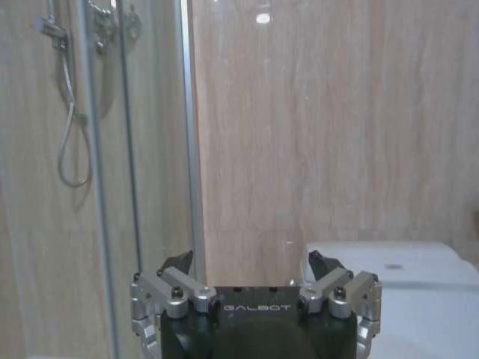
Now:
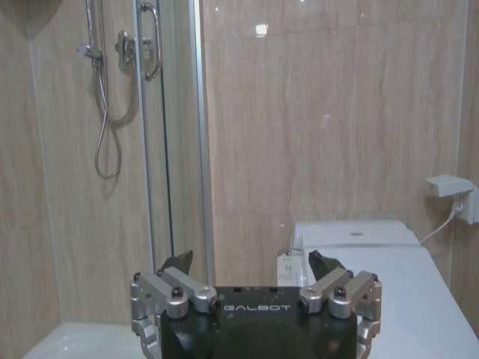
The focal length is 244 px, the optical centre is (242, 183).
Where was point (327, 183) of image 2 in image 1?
[347, 193]
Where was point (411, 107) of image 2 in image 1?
[458, 95]
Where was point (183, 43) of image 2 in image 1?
[166, 18]
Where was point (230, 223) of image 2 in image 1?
[225, 241]
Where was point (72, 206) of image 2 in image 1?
[36, 219]
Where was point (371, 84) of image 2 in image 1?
[405, 67]
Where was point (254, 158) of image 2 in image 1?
[256, 162]
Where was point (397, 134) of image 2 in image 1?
[439, 131]
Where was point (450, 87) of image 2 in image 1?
out of view
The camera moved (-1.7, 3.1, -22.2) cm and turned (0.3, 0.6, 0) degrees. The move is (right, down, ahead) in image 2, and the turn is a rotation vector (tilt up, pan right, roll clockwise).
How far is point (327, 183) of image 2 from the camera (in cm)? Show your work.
Match in image 1: (347, 193)
Lens distortion: small
With the camera's turn undone = (347, 193) rotated by (-0.3, -0.6, 0) degrees = (344, 194)
Parallax in x = 344 − 327 = 17 px
Pixels from centre = 344 − 242 = 102 px
Depth = (focal length × move right − pixels from centre × move ahead) ÷ parallax = (244 × (-1.7) − 102 × (-22.2)) ÷ 17 = (-414.8 − (-2264.4)) ÷ 17 = 1849.6 ÷ 17 = 108.8 cm
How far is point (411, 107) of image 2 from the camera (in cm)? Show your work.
Match in image 1: (458, 95)
Lens distortion: small, but non-square pixels can throw off triangulation
Estimated depth ≈ 101.5 cm
